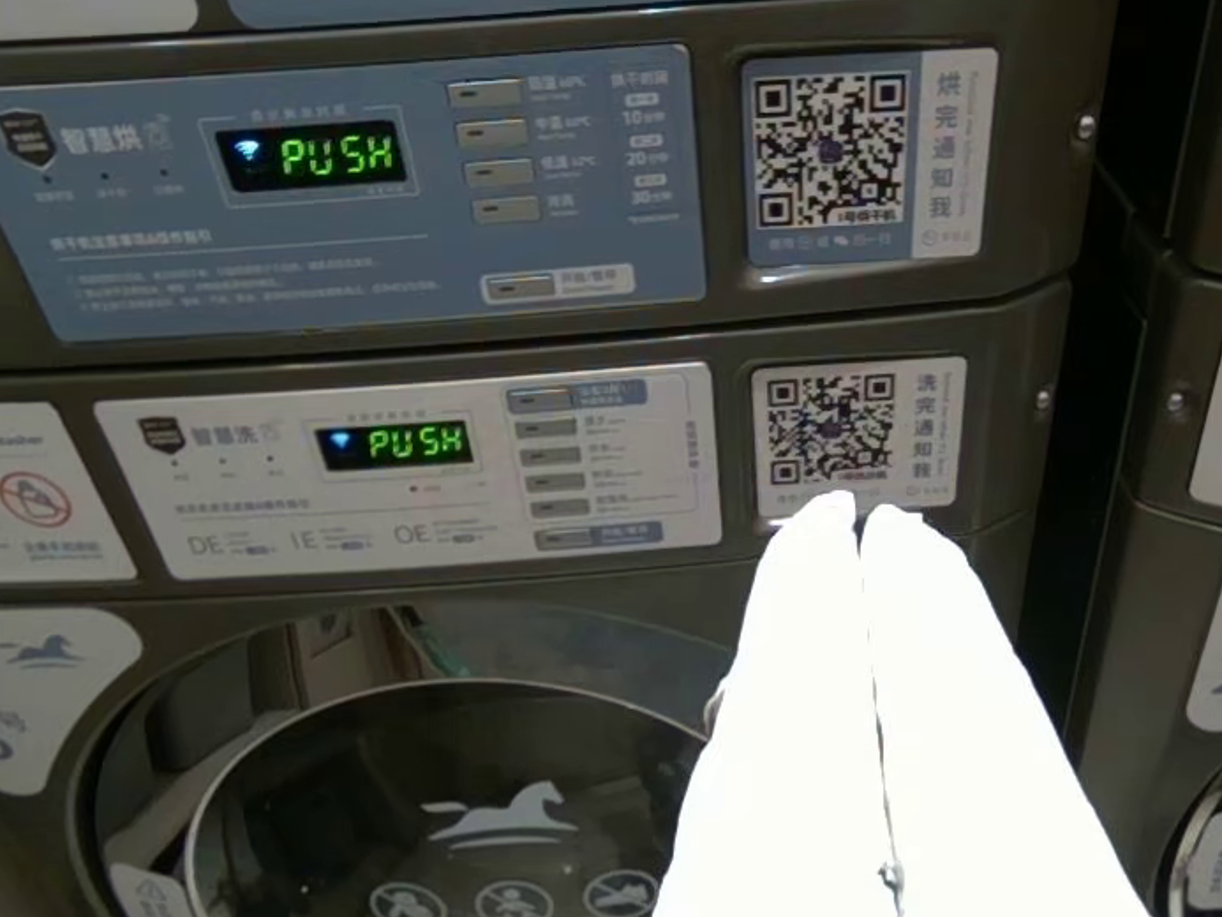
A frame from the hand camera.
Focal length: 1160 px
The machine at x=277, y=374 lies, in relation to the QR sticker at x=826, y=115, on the left side of it in the image.
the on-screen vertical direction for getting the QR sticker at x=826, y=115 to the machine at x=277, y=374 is down
